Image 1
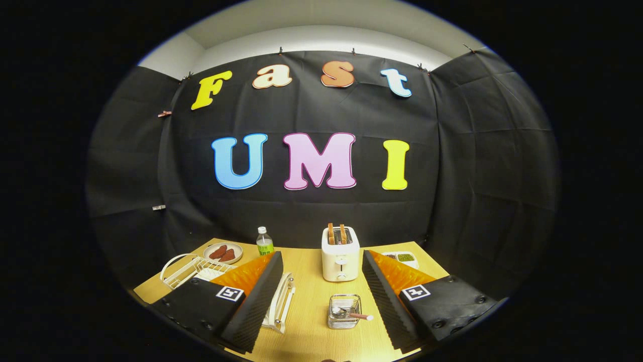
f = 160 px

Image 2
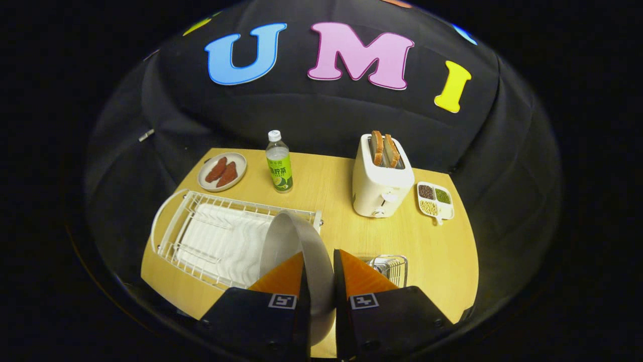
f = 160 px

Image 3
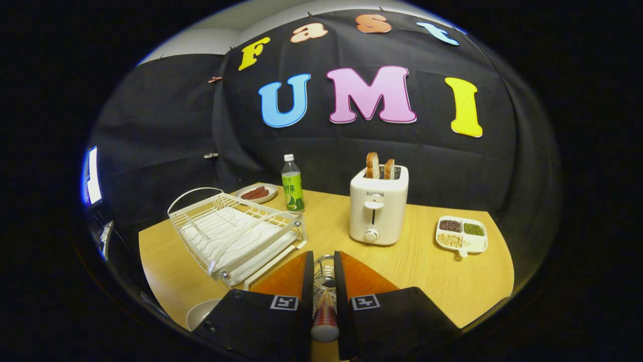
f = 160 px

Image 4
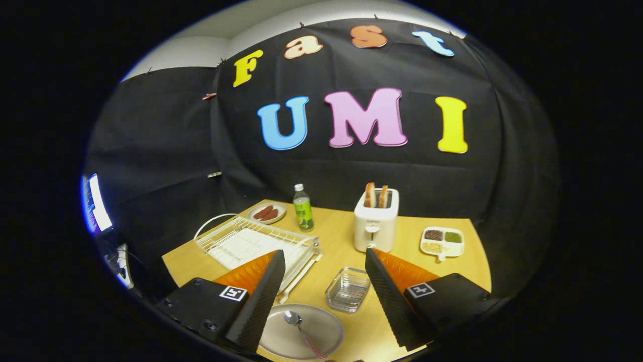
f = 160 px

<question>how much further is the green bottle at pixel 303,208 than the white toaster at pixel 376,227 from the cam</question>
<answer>177 mm</answer>
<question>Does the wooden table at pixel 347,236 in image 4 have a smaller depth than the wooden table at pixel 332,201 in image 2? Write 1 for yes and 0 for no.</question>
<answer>0</answer>
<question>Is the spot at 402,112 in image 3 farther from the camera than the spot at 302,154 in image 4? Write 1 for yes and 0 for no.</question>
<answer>0</answer>
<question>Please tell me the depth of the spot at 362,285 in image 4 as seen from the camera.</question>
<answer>312 mm</answer>
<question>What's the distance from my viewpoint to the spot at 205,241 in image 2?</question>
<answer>326 mm</answer>
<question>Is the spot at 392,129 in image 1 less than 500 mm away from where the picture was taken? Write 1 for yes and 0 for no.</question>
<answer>0</answer>
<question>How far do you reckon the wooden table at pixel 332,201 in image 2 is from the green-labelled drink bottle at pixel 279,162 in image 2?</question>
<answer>194 mm</answer>
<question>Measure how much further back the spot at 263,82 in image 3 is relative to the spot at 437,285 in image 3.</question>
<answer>500 mm</answer>
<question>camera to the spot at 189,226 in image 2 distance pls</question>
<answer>346 mm</answer>
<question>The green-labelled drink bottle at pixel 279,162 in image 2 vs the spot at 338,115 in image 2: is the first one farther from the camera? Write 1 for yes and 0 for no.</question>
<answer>0</answer>
